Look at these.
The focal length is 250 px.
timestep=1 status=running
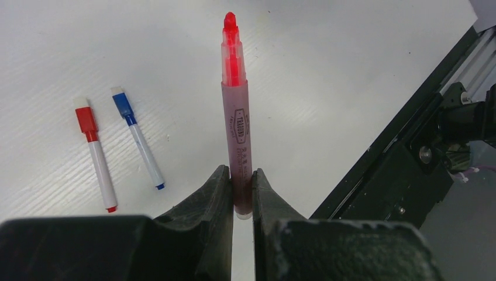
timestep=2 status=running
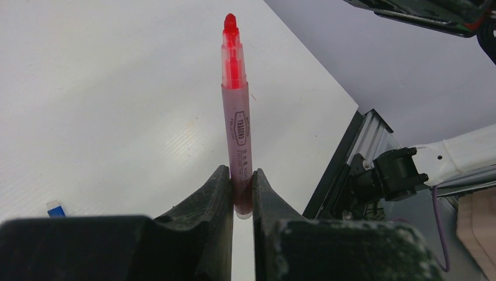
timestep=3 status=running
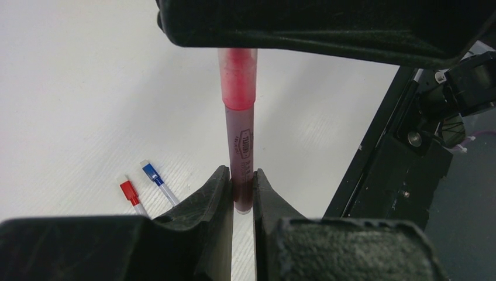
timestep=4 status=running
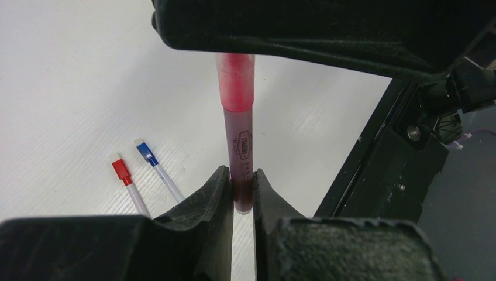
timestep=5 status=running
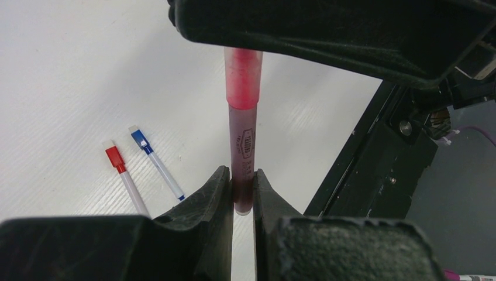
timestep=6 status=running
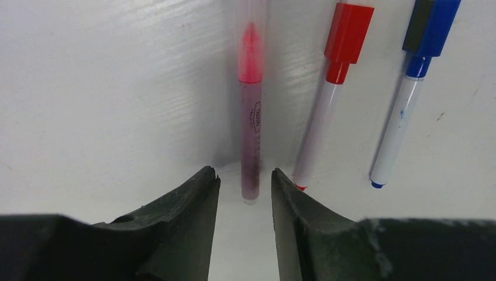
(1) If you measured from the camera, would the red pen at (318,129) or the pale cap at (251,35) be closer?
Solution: The pale cap, by the look of it.
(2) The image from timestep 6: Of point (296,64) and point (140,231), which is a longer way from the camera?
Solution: The farther one is point (296,64).
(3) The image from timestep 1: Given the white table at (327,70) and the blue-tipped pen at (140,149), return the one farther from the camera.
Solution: The farther one is the white table.
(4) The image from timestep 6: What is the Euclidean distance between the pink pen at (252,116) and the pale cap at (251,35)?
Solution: About 3.9 centimeters apart.
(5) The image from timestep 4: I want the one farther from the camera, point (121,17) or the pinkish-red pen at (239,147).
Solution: That's point (121,17).
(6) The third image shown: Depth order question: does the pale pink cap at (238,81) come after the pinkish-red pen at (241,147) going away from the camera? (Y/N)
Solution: N
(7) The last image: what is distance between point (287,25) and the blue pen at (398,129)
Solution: I get 8.1 centimeters.
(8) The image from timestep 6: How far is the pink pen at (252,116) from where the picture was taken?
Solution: That's 13.3 centimeters.
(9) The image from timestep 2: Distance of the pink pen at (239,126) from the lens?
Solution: It's 10.9 centimeters away.
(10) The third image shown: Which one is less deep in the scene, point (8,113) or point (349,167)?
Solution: The closer one is point (8,113).
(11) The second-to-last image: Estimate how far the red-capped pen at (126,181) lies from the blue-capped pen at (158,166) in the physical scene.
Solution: They're about 4.2 centimeters apart.
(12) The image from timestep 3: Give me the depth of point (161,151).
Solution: Looks like 36.2 centimeters.
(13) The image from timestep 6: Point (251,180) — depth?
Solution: It's roughly 15.7 centimeters from the lens.
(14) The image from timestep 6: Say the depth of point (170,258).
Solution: Close to 6.7 centimeters.
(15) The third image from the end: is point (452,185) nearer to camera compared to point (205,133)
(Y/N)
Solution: N
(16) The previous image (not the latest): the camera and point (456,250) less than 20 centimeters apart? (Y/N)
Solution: N
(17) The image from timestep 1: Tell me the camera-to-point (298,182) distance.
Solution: Maybe 33.5 centimeters.
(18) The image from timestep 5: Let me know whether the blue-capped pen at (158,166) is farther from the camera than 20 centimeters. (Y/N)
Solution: Y
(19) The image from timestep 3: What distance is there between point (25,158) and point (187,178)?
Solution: 20.5 centimeters
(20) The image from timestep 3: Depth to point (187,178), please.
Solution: Approximately 36.2 centimeters.
